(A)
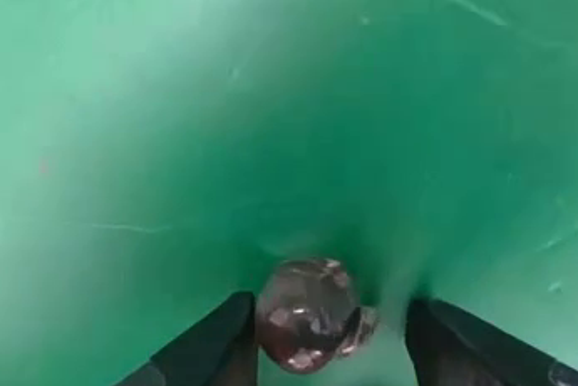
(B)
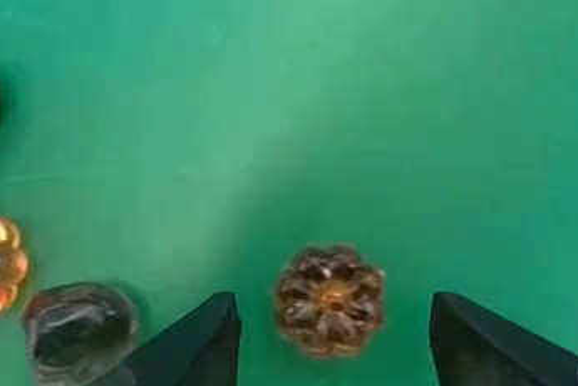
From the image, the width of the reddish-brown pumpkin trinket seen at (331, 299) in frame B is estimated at 22 millimetres.
